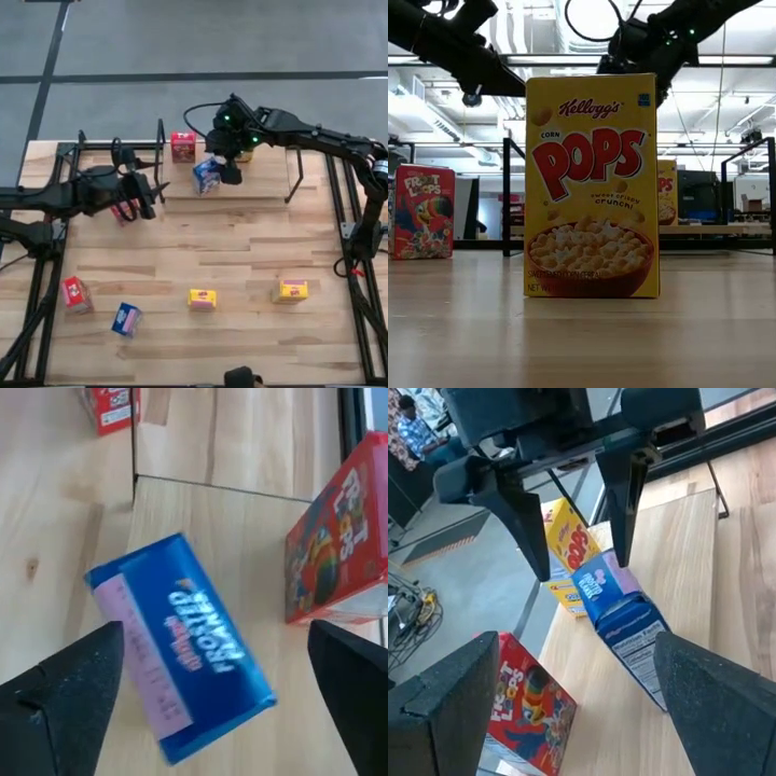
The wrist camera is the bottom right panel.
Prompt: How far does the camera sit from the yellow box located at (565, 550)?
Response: 37.1cm

